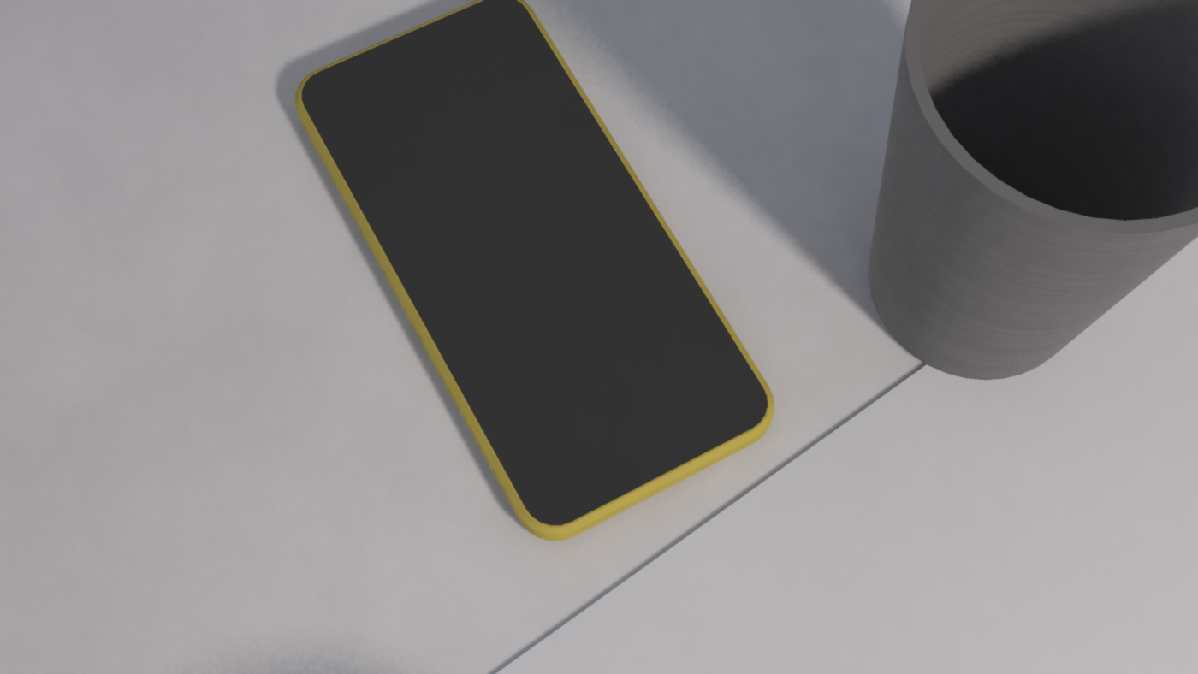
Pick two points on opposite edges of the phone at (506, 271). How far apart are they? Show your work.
True size ≈ 7.2 cm
Endpoints: (412, 323), (648, 194)
Apparent size = √((648 - 412)² + (323 - 194)²) = 269 px
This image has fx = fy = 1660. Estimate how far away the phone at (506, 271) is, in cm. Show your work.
Distance from the camera = focal length · true size / apparent size = 1660 · 7.2 / 269 = 44.4 cm
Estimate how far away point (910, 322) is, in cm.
42.1
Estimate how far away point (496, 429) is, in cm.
41.8
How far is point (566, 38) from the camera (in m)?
0.474
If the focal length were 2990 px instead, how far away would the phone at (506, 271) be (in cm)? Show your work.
Distance from the camera = focal length · true size / apparent size = 2990 · 7.2 / 269 = 80.0 cm
